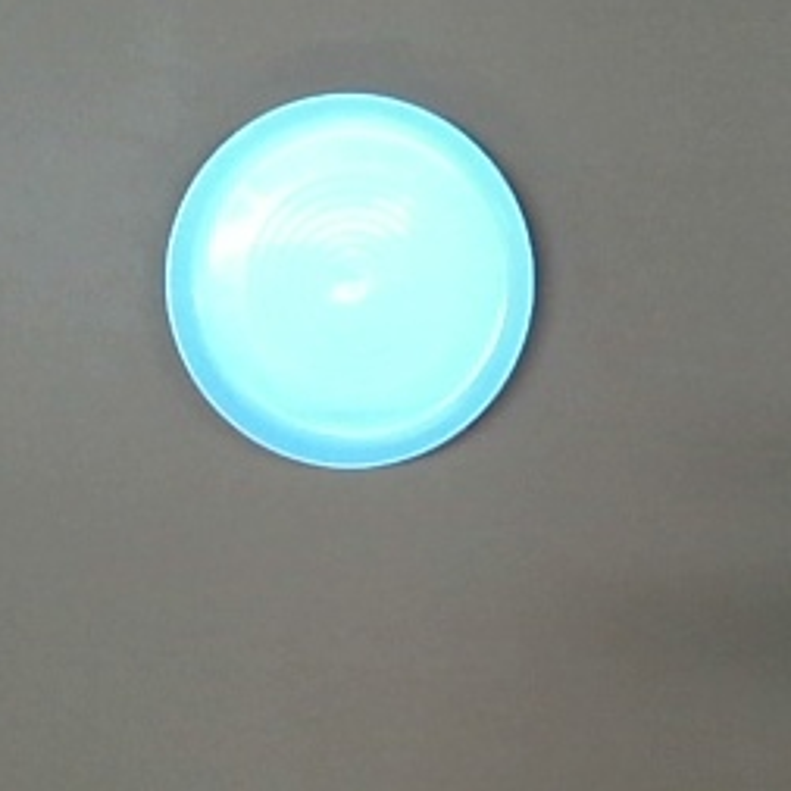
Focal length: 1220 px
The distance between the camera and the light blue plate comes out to 0.613 m.
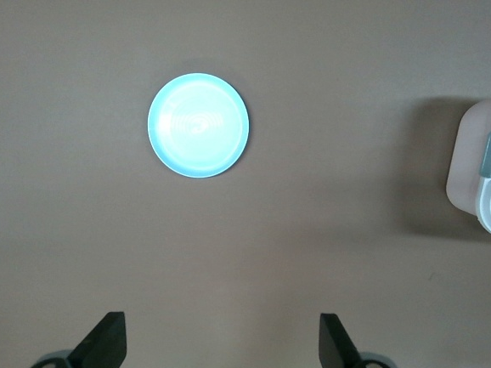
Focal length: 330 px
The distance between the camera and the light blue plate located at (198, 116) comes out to 0.603 m.
